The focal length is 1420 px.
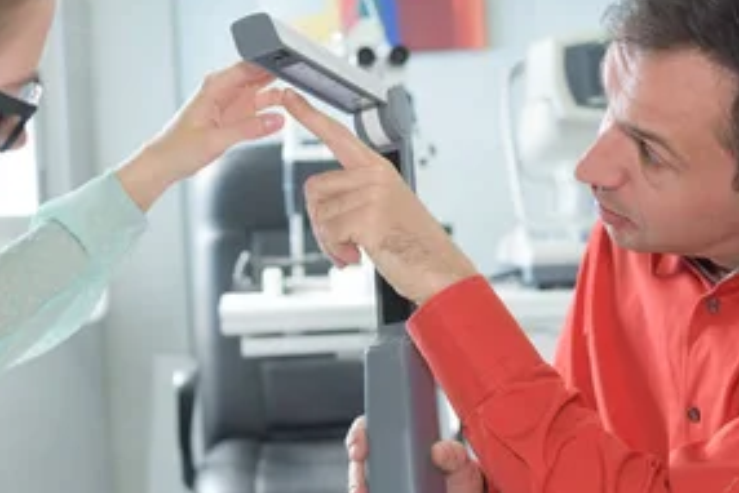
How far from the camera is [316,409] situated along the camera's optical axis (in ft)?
10.0

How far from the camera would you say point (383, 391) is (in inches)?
45.0

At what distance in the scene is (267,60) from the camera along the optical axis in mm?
1085

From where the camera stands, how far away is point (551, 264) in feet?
9.03

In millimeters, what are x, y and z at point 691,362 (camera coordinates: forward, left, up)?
(1369, -309, -112)

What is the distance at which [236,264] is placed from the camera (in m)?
3.08

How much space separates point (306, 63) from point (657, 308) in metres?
0.53

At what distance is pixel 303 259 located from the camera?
294 centimetres

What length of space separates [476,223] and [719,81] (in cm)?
238

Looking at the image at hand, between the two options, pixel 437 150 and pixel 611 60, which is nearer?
pixel 611 60

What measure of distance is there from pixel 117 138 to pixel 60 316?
272 centimetres

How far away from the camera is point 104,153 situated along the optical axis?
13.1 feet

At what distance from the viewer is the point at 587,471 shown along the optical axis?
110 cm

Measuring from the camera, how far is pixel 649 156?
52.0 inches

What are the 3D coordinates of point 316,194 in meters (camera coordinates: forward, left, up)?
(1.19, 0.04, 0.04)

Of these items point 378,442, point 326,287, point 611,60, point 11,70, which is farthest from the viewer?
point 326,287

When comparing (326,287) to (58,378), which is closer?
(326,287)

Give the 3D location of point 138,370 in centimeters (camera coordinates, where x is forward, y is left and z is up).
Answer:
(400, 66, -35)

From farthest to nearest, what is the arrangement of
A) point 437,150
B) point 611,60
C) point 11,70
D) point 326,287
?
point 437,150
point 326,287
point 611,60
point 11,70

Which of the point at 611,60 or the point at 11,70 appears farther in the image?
the point at 611,60

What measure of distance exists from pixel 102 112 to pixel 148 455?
98cm

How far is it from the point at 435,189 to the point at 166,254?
0.83 meters

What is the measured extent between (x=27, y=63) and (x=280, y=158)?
218 centimetres
